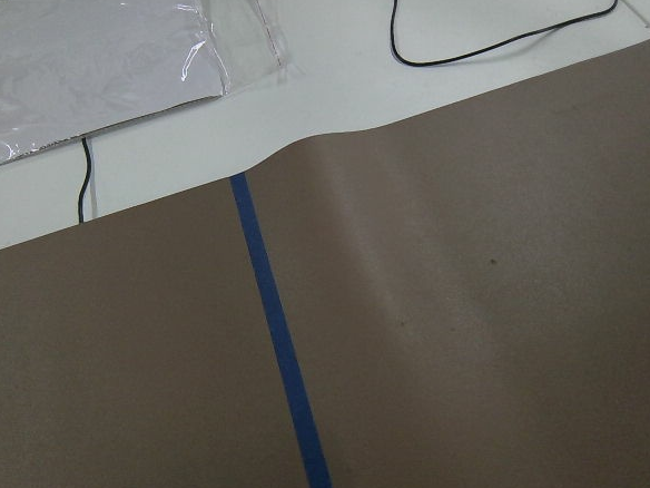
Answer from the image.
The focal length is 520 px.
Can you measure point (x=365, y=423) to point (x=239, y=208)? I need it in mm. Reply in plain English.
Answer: Going straight from point (x=365, y=423) to point (x=239, y=208) covers 149 mm.
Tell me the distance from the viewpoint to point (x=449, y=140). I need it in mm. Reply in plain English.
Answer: Along the camera's viewing axis, point (x=449, y=140) is 325 mm out.
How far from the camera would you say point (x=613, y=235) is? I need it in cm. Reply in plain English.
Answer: The distance from the camera to point (x=613, y=235) is 27.6 cm.
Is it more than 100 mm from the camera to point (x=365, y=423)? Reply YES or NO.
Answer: YES
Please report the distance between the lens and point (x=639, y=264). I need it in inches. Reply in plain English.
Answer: The estimated depth of point (x=639, y=264) from the camera is 10.5 in.
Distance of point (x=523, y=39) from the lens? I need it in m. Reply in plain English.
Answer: The distance from the camera to point (x=523, y=39) is 0.514 m.
